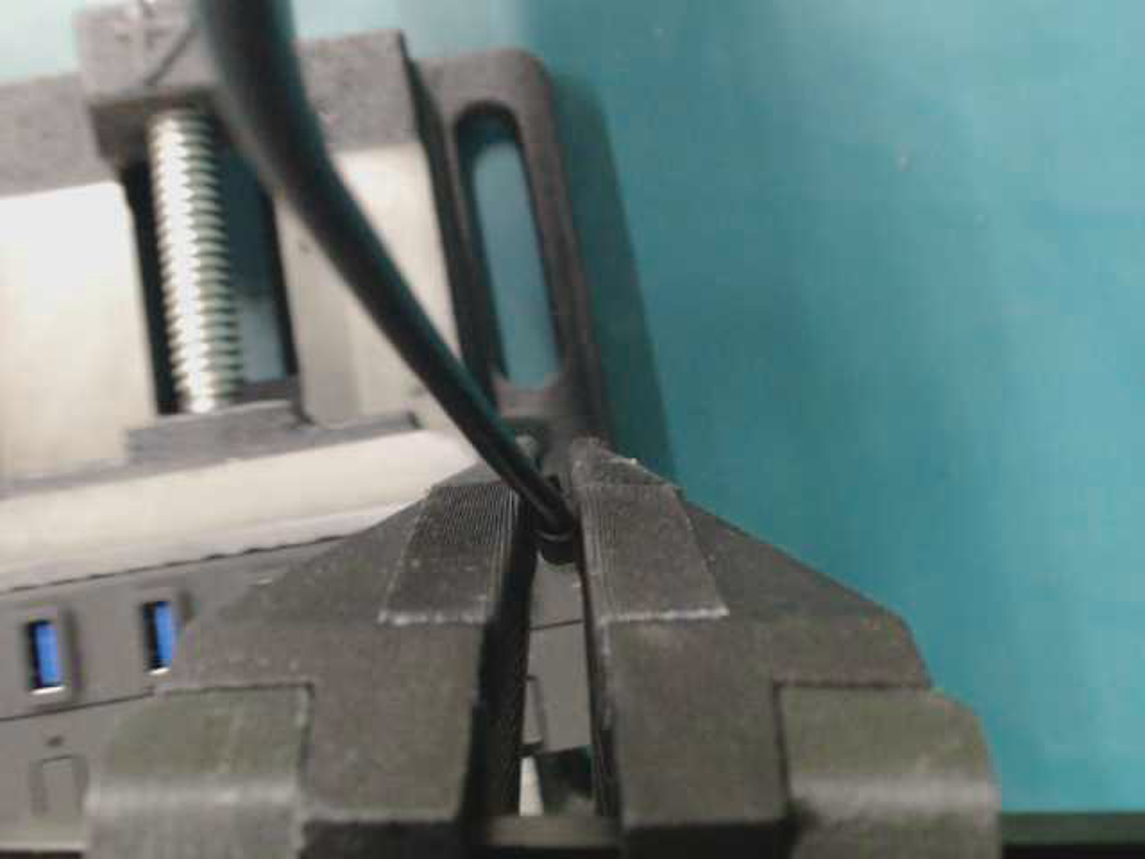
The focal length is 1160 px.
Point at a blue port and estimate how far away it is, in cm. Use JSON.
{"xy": [45, 675], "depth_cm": 21.0}
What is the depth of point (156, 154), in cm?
24.0
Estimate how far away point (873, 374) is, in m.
0.28
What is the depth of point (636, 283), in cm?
28.3
